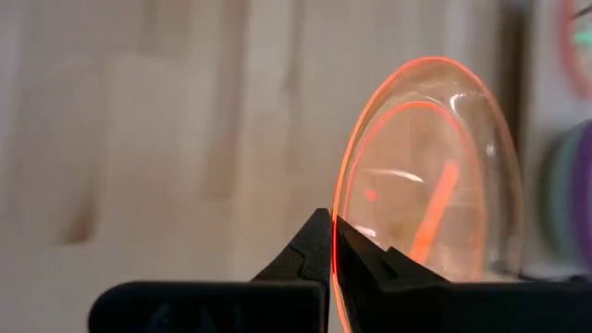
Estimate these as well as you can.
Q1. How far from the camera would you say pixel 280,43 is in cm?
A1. 26.1

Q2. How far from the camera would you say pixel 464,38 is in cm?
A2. 37.7

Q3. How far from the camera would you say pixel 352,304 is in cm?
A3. 7.8

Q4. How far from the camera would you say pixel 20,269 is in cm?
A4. 18.3

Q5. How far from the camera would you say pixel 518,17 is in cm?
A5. 40.6

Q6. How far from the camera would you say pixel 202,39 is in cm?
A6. 23.2

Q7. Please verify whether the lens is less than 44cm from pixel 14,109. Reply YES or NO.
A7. YES.

